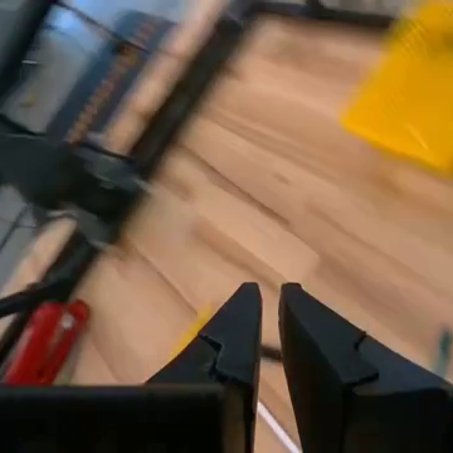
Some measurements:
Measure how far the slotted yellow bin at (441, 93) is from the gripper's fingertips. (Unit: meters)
0.387
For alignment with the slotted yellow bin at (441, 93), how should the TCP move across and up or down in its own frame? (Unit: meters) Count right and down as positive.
0.195, -0.041
